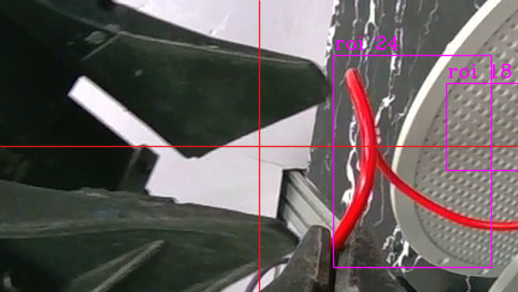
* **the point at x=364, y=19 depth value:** 646 mm
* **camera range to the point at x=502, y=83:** 182 mm
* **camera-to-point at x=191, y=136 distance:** 245 mm
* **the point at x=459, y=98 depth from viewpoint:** 182 mm
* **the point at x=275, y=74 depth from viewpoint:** 212 mm
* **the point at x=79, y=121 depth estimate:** 238 mm
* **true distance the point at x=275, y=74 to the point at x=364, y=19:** 460 mm
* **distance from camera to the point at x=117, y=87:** 234 mm
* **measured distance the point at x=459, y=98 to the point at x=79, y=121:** 136 mm
